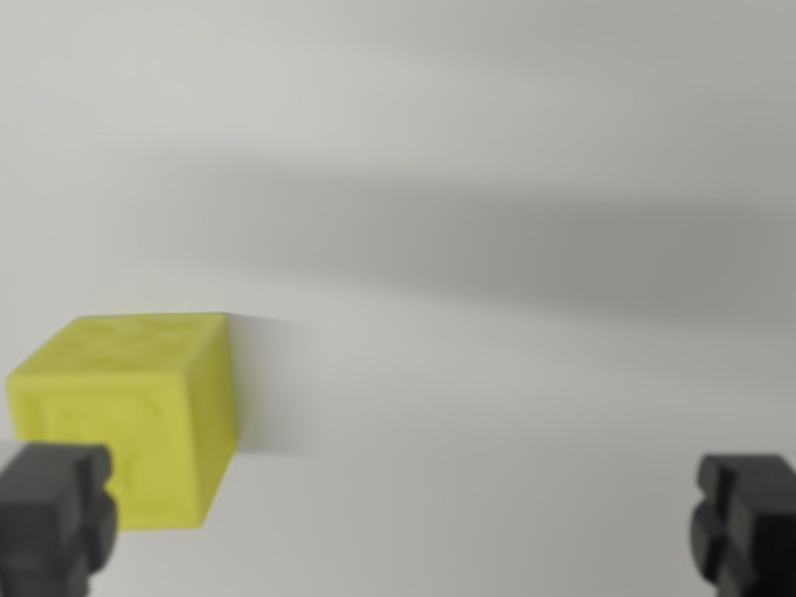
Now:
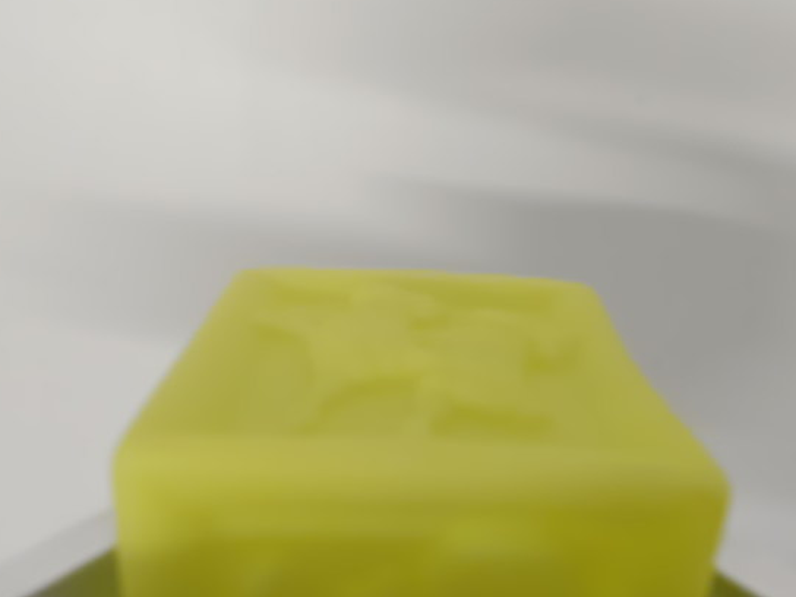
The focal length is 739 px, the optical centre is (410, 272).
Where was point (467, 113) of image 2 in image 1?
[178, 271]
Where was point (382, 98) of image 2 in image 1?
[114, 265]
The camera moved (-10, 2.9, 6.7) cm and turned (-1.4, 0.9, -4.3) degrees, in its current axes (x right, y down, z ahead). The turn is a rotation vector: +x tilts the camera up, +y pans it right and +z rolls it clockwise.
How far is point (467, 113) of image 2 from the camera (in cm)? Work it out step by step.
Match in image 1: (178, 271)
Lens distortion: small
Without the rotation = (178, 271) rotated by (1.4, -0.9, 4.3) degrees = (166, 235)
Shift in x = 166 - 467 = -301 px
Pixels from centre = 166 - 410 = -244 px
Depth = (focal length × move right - pixels from centre × move ahead) / shift = (739 × (-10) - (-244) × 6.7) / (-301) = (-7390 - (-1634.8)) / (-301) = -5755.2 / (-301) = 19.1 cm
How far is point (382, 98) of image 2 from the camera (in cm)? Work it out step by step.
Match in image 1: (114, 265)
Lens distortion: small
Without the rotation = (114, 265) rotated by (1.4, -0.9, 4.3) degrees = (102, 224)
Shift in x = 102 - 382 = -280 px
Pixels from centre = 102 - 410 = -308 px
Depth = (focal length × move right - pixels from centre × move ahead) / shift = (739 × (-10) - (-308) × 6.7) / (-280) = (-7390 - (-2063.6)) / (-280) = -5326.4 / (-280) = 19.0 cm
